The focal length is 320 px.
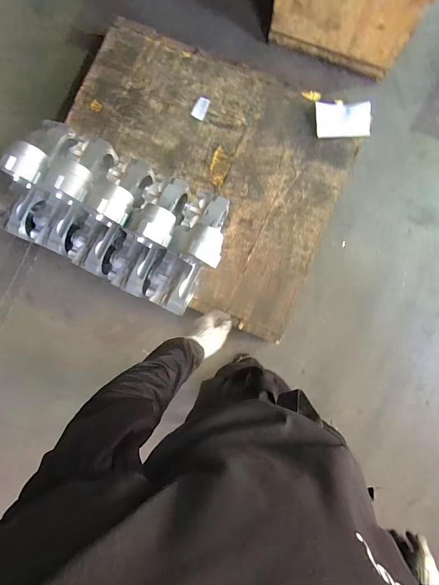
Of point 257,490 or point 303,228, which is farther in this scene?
point 303,228

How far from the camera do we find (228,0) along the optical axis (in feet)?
4.98

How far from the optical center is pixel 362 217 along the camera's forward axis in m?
1.50

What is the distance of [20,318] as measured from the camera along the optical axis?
1.44 metres

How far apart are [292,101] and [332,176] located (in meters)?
0.39

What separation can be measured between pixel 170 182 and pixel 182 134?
0.32 m

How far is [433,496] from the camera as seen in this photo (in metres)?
1.35

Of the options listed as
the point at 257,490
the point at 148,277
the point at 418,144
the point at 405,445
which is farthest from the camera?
the point at 418,144

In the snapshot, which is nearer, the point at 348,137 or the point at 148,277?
the point at 148,277

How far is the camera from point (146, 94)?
144.3 centimetres

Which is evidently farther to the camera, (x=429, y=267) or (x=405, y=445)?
(x=429, y=267)

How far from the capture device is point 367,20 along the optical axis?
1332mm

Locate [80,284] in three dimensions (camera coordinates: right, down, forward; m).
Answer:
(-0.636, -0.037, 1.476)

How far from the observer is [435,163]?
5.035 ft

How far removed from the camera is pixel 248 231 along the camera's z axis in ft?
4.52

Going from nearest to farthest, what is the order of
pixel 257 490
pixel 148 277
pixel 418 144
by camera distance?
pixel 257 490 < pixel 148 277 < pixel 418 144

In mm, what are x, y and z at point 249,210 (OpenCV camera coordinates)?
(127, -351, 1380)

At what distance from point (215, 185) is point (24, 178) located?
0.72 m

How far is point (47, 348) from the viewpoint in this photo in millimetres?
1433

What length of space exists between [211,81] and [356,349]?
4.455 feet

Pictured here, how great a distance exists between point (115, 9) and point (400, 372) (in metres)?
2.15

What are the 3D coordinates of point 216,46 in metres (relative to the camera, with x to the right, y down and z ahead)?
(-0.016, -1.263, 1.657)

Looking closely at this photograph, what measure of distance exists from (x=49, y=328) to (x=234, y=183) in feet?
3.39
